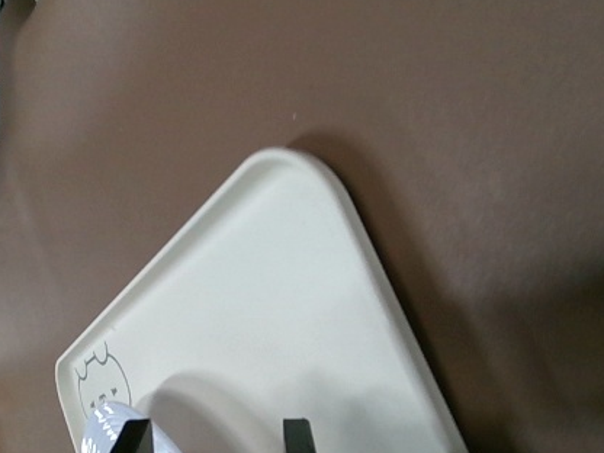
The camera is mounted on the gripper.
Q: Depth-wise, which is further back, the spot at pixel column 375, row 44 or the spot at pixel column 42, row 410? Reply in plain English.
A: Given the spot at pixel column 375, row 44 and the spot at pixel column 42, row 410, the farther one from the lens is the spot at pixel column 42, row 410.
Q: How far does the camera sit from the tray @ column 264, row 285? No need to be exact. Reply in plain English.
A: In camera coordinates, the tray @ column 264, row 285 has a depth of 23 centimetres.
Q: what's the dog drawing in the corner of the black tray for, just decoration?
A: The tray is white, not black, and the simple animal face drawn on it looks decorative.
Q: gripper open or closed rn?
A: open, tips are apart
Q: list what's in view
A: white tray with animal drawing, shiny pale object, brown surface, gripper tips
